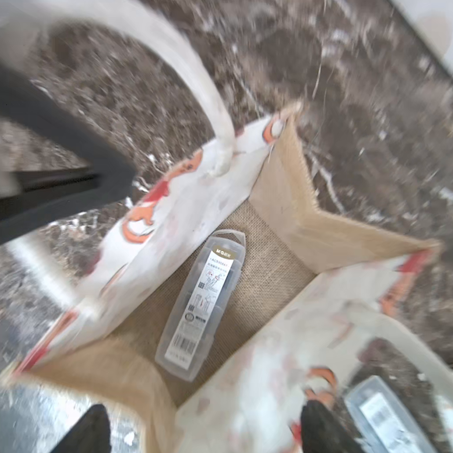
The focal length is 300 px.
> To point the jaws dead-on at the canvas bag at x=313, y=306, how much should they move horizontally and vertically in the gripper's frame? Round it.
0.09 m to the right, then 0.06 m down
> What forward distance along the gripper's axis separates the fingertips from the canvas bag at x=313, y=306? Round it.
About 0.14 m
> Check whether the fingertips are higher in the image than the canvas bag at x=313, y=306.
No
